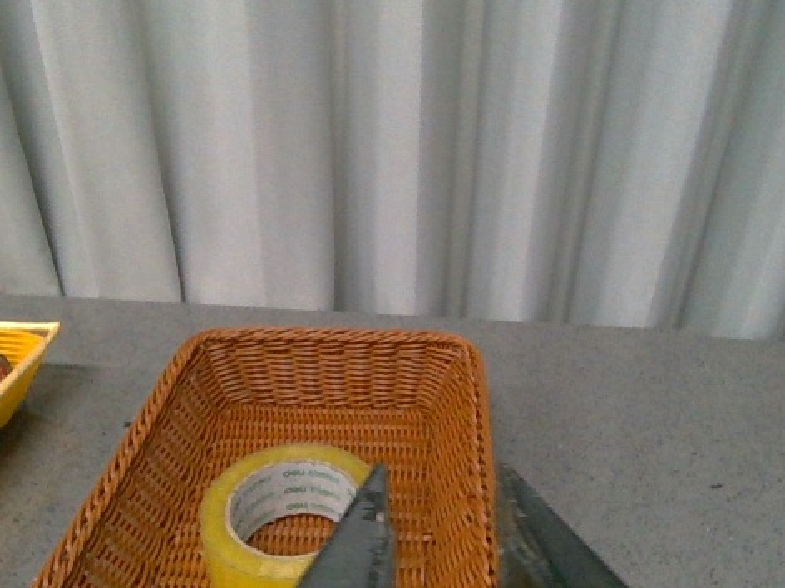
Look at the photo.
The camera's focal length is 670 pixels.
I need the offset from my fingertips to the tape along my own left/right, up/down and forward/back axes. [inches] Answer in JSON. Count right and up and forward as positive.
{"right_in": -2.7, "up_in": -8.9, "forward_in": 9.6}
